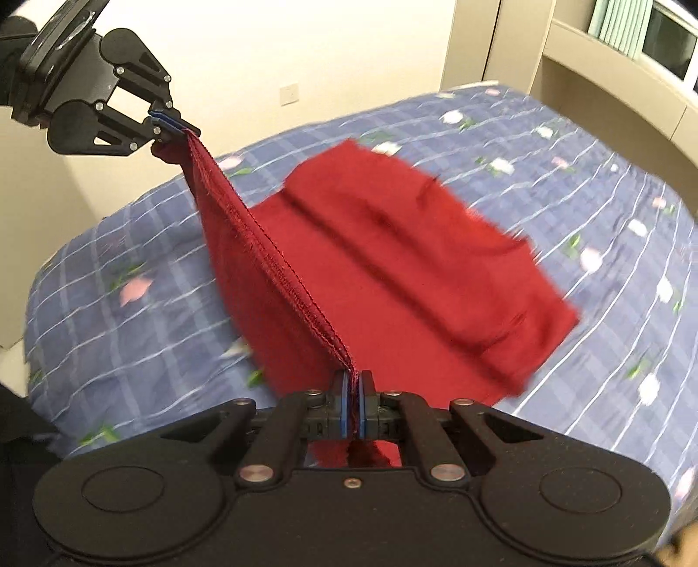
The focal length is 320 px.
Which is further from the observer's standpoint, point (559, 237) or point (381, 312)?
point (559, 237)

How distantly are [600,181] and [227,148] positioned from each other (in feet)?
4.33

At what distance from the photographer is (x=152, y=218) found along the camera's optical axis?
0.44 meters

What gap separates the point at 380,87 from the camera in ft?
4.48

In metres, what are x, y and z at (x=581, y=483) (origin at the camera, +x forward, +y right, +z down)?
(0.045, 0.045, 0.036)

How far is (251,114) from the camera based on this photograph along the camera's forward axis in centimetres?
112.2

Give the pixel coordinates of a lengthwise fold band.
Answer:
(428, 261)

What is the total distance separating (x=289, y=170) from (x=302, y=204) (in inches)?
4.51

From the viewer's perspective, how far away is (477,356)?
337 millimetres

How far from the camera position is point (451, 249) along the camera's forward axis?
1.372ft

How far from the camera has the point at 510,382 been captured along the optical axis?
31.5 cm

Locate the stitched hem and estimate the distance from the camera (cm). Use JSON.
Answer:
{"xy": [279, 266], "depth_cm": 16.1}

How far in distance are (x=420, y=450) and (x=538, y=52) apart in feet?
5.50

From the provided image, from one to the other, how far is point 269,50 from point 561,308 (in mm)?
1270

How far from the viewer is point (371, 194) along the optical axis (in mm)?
459

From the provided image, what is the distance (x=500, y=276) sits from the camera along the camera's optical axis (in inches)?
15.73

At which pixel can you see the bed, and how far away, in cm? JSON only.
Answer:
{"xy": [611, 209], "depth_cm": 53.1}

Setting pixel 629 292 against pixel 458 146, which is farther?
pixel 458 146

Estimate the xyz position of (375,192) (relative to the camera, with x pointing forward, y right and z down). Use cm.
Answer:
(46.3, 3.4, -16.0)

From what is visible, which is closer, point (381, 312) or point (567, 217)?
point (381, 312)
